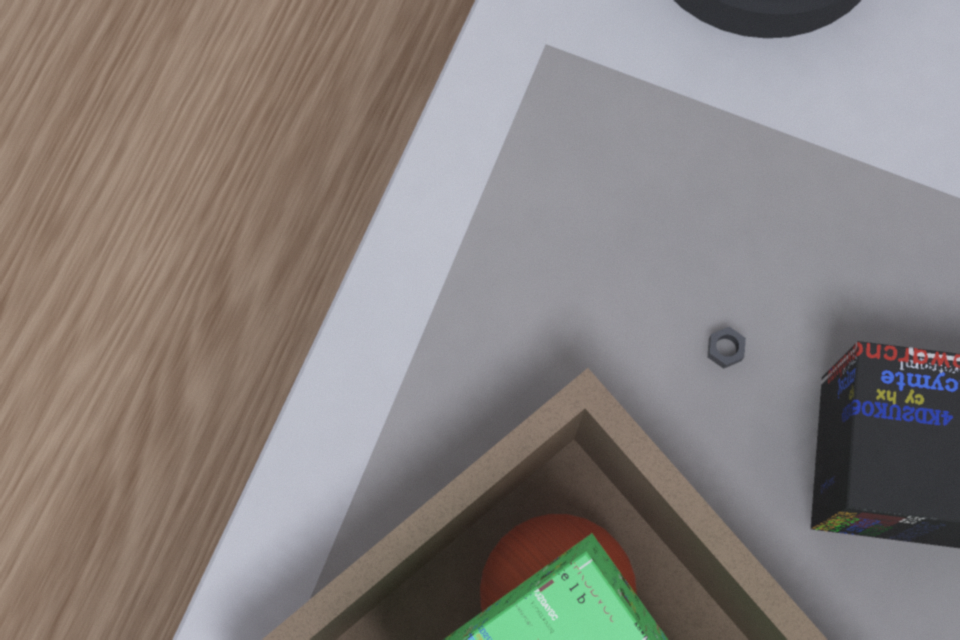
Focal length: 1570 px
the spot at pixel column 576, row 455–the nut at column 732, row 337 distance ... 9.2 cm
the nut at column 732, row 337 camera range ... 72.9 cm
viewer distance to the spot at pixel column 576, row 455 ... 71.8 cm
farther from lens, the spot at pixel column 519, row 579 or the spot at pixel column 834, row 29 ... the spot at pixel column 834, row 29
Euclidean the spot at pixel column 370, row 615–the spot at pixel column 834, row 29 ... 36.3 cm
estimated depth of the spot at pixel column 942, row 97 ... 76.7 cm
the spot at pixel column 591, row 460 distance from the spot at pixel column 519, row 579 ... 9.3 cm
